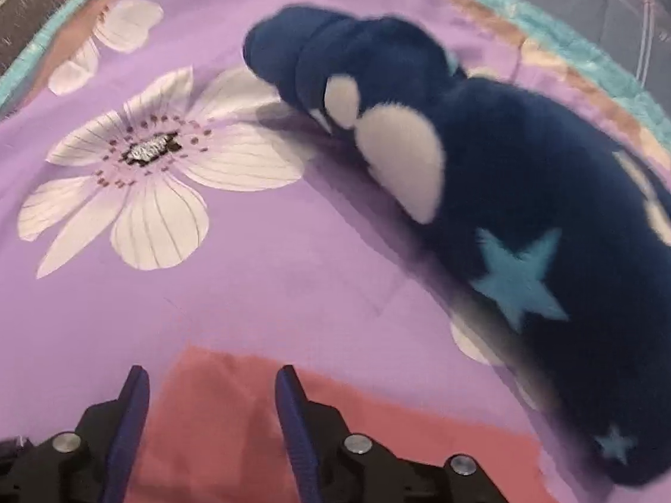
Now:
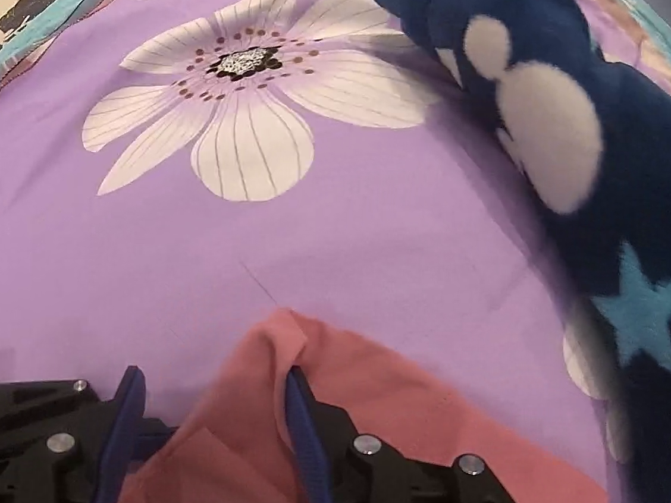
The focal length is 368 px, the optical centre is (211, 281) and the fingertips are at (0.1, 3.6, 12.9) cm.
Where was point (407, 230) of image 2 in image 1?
[292, 269]
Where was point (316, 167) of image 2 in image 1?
[212, 232]
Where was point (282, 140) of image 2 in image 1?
[182, 213]
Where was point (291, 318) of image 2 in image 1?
[200, 353]
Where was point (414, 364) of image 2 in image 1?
[314, 372]
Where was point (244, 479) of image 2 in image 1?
[186, 493]
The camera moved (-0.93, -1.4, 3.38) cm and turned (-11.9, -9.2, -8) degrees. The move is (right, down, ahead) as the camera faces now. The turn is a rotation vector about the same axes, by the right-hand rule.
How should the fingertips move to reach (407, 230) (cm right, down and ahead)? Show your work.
Same point in image 1: (292, 269)
Lens distortion: too large to triangulate
Depth ~ 13.7 cm
Right of the camera ~ 8.2 cm
Down from the camera ~ -2.1 cm
Offset = (right, down, depth) - fingertips = (8.2, -2.1, 13.7) - (0.1, 3.6, 12.9) = (8.1, -5.7, 0.8) cm
Between the fingers? no
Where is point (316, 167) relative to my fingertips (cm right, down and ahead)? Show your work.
Same point in image 1: (212, 232)
Lens distortion: too large to triangulate
Depth ~ 16.0 cm
Right of the camera ~ 4.9 cm
Down from the camera ~ -5.3 cm
Offset = (right, down, depth) - fingertips = (4.9, -5.3, 16.0) - (0.1, 3.6, 12.9) = (4.8, -8.9, 3.1) cm
Between the fingers? no
